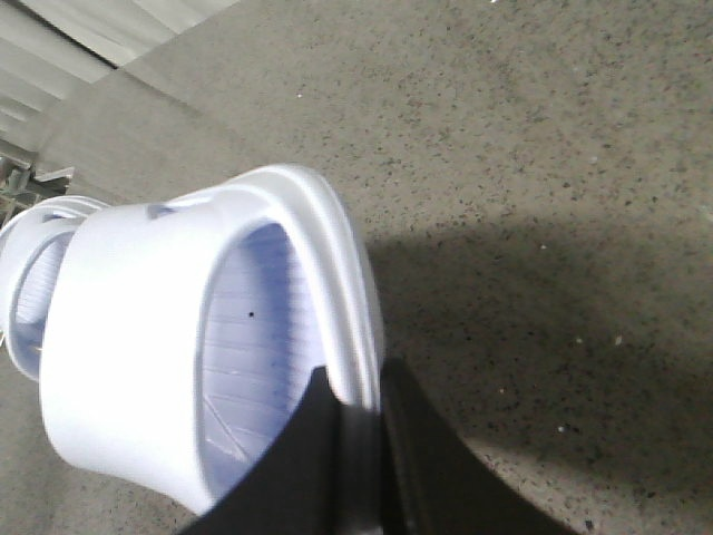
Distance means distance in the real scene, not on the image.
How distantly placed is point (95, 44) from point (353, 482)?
0.96m

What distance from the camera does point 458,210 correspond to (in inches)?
11.99

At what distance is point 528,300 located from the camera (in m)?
0.26

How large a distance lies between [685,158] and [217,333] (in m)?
0.20

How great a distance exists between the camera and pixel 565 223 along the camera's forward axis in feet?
0.85

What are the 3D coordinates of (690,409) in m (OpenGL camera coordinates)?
(0.118, -0.055, -0.197)

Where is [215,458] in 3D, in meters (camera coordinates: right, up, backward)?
(-0.036, -0.050, -0.137)

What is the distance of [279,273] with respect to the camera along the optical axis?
0.15 meters

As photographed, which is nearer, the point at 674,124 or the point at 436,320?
the point at 674,124

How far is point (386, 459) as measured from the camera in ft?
0.25

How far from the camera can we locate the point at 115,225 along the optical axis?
0.14 m

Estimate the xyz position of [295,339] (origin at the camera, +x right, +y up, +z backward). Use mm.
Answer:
(-18, -23, -149)

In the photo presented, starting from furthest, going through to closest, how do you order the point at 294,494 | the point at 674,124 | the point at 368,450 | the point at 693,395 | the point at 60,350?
the point at 674,124, the point at 693,395, the point at 60,350, the point at 368,450, the point at 294,494

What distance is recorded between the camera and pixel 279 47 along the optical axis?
533 mm

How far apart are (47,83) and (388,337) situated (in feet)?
3.32

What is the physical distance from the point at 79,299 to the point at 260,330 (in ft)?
0.15

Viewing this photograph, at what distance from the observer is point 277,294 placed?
15.0cm

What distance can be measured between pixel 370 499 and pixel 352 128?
0.33 m

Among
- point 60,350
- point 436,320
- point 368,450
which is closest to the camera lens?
point 368,450

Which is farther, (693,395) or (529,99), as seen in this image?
(529,99)

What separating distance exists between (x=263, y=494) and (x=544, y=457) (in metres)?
0.18

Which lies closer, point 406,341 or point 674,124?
point 674,124

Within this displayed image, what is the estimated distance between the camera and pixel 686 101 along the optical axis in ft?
0.79
